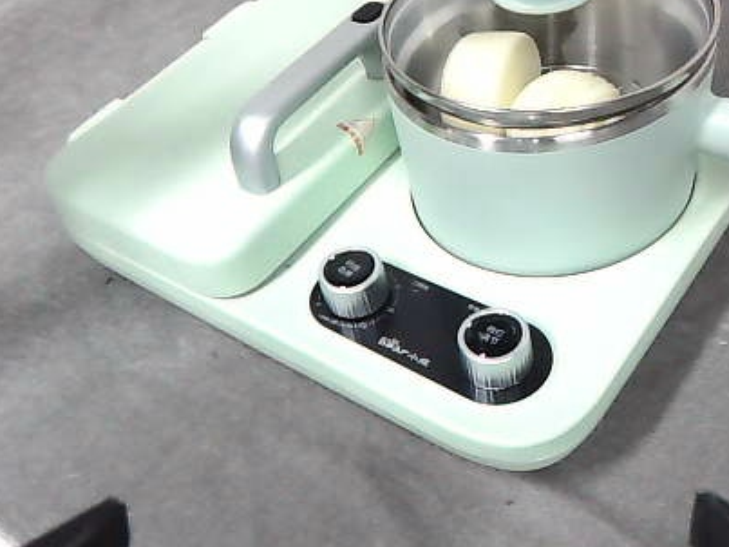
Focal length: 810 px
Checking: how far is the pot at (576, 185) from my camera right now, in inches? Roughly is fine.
14 inches
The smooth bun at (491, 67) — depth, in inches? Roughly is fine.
16 inches
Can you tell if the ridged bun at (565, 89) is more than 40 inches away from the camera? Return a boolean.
false
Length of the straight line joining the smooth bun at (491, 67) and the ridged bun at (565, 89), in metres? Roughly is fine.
0.04 metres
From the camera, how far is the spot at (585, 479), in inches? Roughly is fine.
15 inches
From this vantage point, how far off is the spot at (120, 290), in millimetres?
544 millimetres
